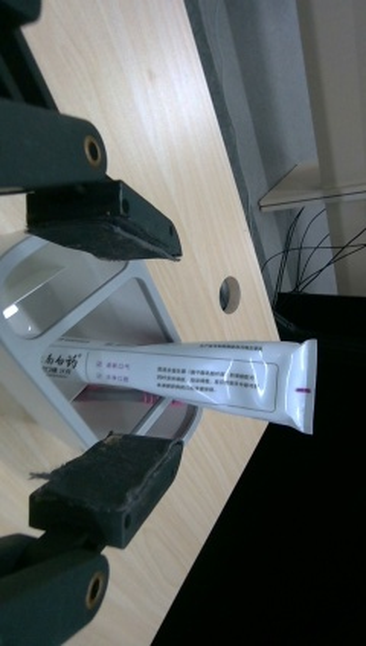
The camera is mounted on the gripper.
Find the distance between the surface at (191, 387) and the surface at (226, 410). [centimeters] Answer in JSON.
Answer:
{"answer_cm": 2.2}
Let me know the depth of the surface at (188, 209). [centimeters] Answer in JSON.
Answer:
{"answer_cm": 35.8}
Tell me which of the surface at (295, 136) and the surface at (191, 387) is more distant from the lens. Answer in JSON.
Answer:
{"answer": "surface at (295, 136)"}
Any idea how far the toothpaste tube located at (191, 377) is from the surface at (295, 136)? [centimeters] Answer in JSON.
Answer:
{"answer_cm": 209.6}
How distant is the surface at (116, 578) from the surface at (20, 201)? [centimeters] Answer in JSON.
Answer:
{"answer_cm": 36.1}
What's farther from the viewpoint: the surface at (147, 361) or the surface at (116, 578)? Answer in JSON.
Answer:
{"answer": "surface at (116, 578)"}
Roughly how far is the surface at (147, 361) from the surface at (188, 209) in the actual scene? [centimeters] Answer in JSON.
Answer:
{"answer_cm": 23.2}
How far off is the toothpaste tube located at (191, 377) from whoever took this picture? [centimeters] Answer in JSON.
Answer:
{"answer_cm": 17.2}
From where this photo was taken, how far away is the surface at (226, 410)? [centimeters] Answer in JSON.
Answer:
{"answer_cm": 17.3}
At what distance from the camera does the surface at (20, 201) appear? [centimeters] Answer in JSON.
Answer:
{"answer_cm": 22.9}
